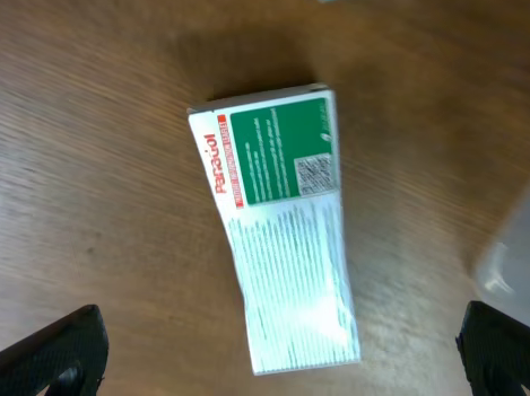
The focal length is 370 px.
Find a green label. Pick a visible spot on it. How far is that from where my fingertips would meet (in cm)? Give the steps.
Where the fingertips would meet: at (283, 324), depth ≈ 9.5 cm
Green label: at (281, 132), depth ≈ 12.9 cm
Forward = object depth - fingertip depth = 12.9 - 9.5 = 3.4 cm
Right of the fingertips ≈ -0.1 cm
Down from the fingertips ≈ -5.5 cm
Distance = sqrt(forward^2 + right^2 + down^2) = sqrt(3.4^2 + (-0.1)^2 + (-5.5)^2) = 6.5 cm
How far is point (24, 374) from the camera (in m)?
0.066
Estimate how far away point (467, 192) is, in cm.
17.1
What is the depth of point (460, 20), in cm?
14.4
